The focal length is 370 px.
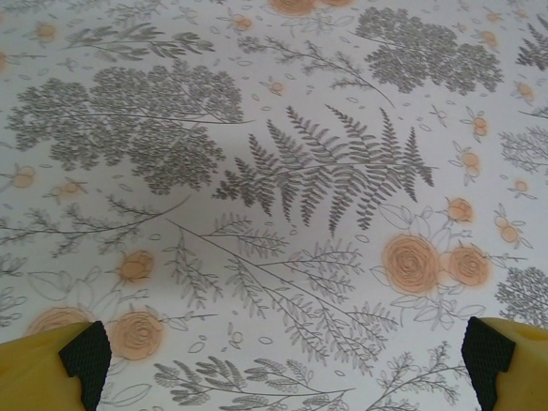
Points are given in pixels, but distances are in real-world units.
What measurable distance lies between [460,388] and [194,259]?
7.07 inches

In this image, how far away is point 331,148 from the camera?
0.264 meters

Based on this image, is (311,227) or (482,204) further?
(482,204)

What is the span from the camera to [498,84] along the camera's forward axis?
0.996 feet

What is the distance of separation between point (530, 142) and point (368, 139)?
13.6cm

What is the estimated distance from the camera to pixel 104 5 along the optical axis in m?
0.286

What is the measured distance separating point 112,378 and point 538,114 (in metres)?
0.366

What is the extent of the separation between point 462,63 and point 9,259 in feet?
1.192

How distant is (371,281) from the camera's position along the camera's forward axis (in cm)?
23.4

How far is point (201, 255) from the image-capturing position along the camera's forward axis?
0.749 ft

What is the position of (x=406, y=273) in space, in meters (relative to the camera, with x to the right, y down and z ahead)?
(0.087, 0.045, 0.239)

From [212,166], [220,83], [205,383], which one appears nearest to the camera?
[205,383]

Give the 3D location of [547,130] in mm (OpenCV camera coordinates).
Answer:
(224, -61, 292)

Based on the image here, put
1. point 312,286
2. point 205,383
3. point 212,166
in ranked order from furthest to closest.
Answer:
point 212,166 → point 312,286 → point 205,383

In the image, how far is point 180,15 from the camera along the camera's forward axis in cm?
29.0

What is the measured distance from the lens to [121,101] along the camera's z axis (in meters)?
0.259

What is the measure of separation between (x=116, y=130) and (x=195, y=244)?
98mm

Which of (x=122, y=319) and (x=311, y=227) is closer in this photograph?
(x=122, y=319)

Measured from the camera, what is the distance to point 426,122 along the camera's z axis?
0.282 metres

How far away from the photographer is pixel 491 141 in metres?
0.283

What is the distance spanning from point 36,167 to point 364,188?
0.218 metres

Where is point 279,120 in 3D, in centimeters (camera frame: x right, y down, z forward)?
(0.4, -6.2, 26.7)
